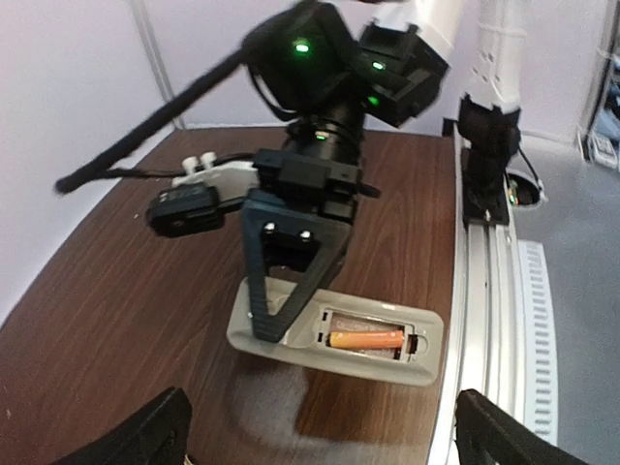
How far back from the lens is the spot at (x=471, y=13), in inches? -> 17.5in
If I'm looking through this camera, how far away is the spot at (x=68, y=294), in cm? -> 42.9cm
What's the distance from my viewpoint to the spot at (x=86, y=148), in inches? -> 23.5in
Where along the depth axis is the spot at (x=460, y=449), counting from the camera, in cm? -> 8.3cm
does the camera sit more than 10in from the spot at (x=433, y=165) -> Yes
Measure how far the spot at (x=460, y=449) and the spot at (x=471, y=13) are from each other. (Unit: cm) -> 64.2cm
